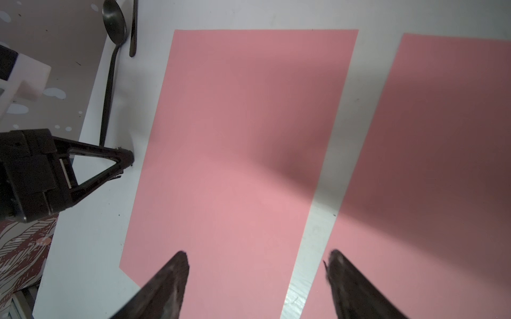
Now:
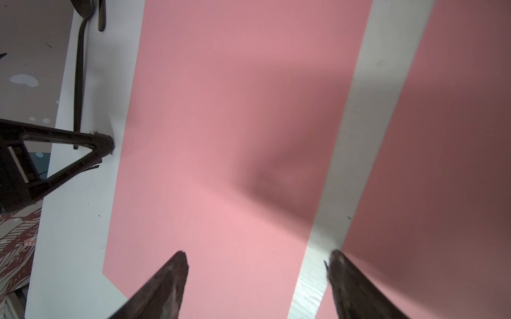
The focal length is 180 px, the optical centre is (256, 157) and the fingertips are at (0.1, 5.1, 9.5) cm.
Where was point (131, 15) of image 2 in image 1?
[159, 46]
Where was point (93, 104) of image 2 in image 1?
[118, 121]
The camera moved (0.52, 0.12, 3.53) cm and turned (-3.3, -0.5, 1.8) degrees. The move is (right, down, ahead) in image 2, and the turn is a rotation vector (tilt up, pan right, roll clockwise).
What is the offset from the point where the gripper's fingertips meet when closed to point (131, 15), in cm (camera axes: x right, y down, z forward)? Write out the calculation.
In image 1: (159, 46)
Lens distortion: small
Without the rotation = (159, 46) rotated by (3.3, 0.5, -1.8) degrees = (154, 35)
Shift in x = 154 - 131 = 23 px
Pixels from centre = 154 - 256 = -102 px
Depth = (focal length * move right - pixels from centre * move ahead) / shift = (180 * 0.52 - (-102) * 3.53) / 23 = (93.6 - (-360.06)) / 23 = 453.66 / 23 = 19.7 cm
Right of the camera ≈ -13.8 cm
Down from the camera ≈ -14.6 cm
From the fingertips = (right, down, depth) - fingertips = (-13.8, -14.6, 19.7) - (0.1, 5.1, 9.5) = (-13.9, -19.7, 10.2) cm
Would closing now pinch that exact spot? no
